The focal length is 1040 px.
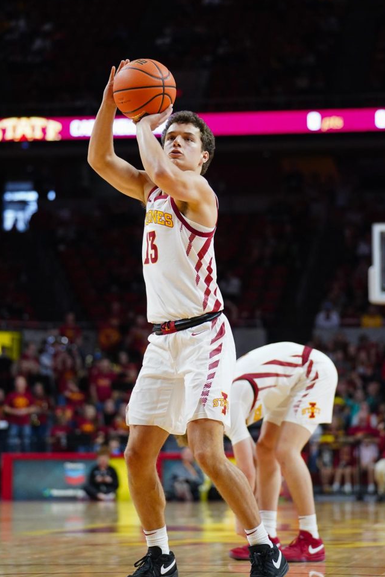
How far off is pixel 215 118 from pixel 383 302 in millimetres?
9483

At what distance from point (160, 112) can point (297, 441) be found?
2967mm

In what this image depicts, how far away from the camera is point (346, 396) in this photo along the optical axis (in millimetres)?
19625

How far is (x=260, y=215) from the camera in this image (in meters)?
28.1

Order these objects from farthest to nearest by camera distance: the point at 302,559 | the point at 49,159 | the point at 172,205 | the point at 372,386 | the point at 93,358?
the point at 49,159
the point at 93,358
the point at 372,386
the point at 302,559
the point at 172,205

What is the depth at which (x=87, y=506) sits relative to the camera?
15.8 meters

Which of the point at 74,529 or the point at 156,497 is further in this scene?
the point at 74,529

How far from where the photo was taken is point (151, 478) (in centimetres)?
605

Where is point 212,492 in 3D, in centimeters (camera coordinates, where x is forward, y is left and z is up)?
(1703, -34, -335)

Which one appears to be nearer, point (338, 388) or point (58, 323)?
point (338, 388)

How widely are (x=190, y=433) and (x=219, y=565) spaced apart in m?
1.82

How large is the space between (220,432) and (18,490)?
12754 mm

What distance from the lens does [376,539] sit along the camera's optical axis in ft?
31.2

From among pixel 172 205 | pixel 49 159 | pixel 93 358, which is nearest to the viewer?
pixel 172 205

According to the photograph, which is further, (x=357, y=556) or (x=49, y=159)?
(x=49, y=159)

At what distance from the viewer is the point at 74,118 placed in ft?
83.0

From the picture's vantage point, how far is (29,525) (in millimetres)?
11862

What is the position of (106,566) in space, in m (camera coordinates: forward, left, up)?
(7.28, 0.60, -1.95)

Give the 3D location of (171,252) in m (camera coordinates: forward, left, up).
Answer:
(5.96, 0.12, 0.21)

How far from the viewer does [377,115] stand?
2415 cm

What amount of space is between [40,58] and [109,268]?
277 inches

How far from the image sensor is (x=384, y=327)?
2309 cm

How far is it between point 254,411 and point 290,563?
1157mm
